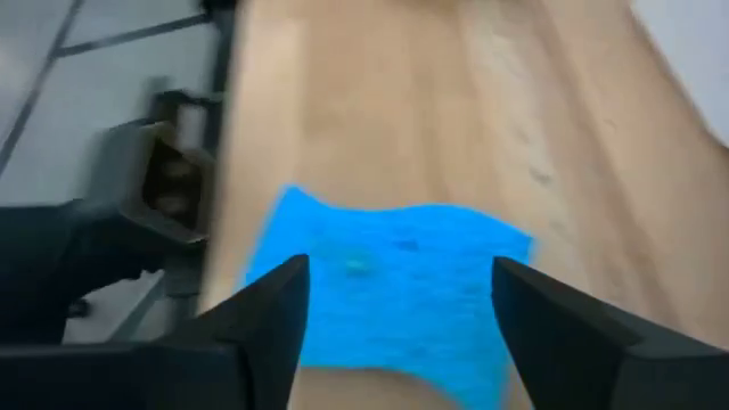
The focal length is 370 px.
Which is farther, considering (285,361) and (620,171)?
(620,171)

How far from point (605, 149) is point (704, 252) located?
5.1 centimetres

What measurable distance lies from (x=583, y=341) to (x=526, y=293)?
0.018 metres

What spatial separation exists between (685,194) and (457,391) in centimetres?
11.3

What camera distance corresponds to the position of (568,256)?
139 millimetres

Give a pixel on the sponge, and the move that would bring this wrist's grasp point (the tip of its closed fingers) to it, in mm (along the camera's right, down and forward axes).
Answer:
[387,319], offset (-2, 25, 35)

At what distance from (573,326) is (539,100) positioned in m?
0.131

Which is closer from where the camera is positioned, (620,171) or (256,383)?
(256,383)

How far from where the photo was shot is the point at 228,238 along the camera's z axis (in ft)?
0.579

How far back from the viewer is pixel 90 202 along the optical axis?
13.4cm

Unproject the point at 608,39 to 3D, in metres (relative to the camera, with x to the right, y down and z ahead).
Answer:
(0.117, -0.082, 0.176)

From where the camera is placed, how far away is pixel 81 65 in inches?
64.80

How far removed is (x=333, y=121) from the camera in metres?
0.192

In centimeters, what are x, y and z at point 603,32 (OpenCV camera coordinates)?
(11.5, -8.6, 17.8)

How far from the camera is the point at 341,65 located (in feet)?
0.684

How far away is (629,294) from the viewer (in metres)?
0.129

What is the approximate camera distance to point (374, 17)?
21.9cm

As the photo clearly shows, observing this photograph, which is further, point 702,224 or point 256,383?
point 702,224
